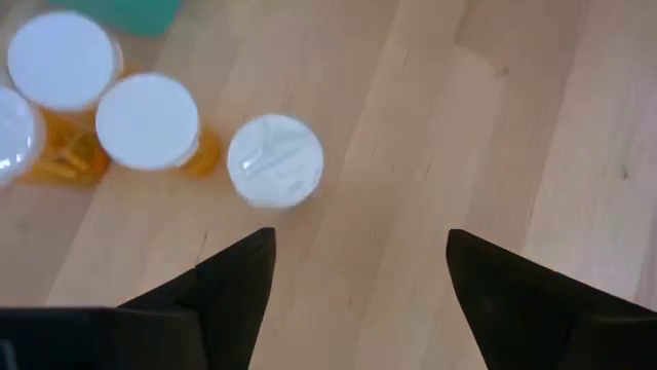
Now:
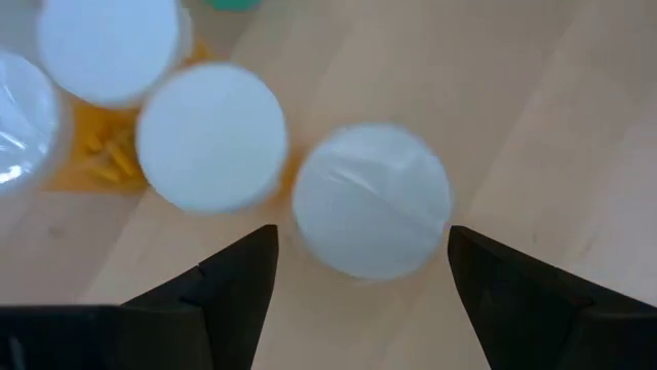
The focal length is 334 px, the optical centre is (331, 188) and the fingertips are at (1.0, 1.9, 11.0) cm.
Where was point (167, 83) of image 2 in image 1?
[111, 91]
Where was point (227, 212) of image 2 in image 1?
[164, 168]
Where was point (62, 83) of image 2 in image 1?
[31, 97]
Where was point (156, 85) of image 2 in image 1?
[103, 93]
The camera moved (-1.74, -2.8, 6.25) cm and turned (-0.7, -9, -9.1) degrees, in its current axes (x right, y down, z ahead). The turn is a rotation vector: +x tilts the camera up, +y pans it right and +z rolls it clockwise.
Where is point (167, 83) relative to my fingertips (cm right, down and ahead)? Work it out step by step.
Match in image 1: (111, 91)
Lens distortion: small, but the parallax is too slight for a reliable depth
Depth ≈ 9.9 cm
Right of the camera = (x − centre x) × depth / focal length = (167 − 331) × 9.9 / 334 = -4.9 cm
Down from the camera = (y − centre y) × depth / focal length = (83 − 188) × 9.9 / 334 = -3.1 cm
From the fingertips = (right, down, depth) − fingertips = (-4.9, -3.1, 9.9) − (1.0, 1.9, 11.0) = (-5.9, -5.0, -1.1) cm
Is that point where the fingertips would close? no
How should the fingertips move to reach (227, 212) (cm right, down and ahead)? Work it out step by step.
Match in image 1: (164, 168)
Lens distortion: small
With the camera's turn undone = (164, 168) rotated by (0.7, 9, 9.1) degrees = (230, 145)
Disparity in y = 145 − 212 = -67 px
Pixels from centre = 145 − 188 = -43 px
Depth = (focal length × move down − pixels from centre × move ahead) / disparity = (334 × (-2.8) − (-43) × 6.25) / (-67) = (-935.2 − (-268.75)) / (-67) = -666.45 / (-67) = 9.9 cm
Right of the camera = (x − centre x) × depth / focal length = (227 − 331) × 9.9 / 334 = -3.1 cm
Down from the camera = (y − centre y) × depth / focal length = (212 − 188) × 9.9 / 334 = 0.7 cm
From the fingertips = (right, down, depth) − fingertips = (-3.1, 0.7, 9.9) − (1.0, 1.9, 11.0) = (-4.1, -1.2, -1.1) cm
Is that point where the fingertips would close? maybe
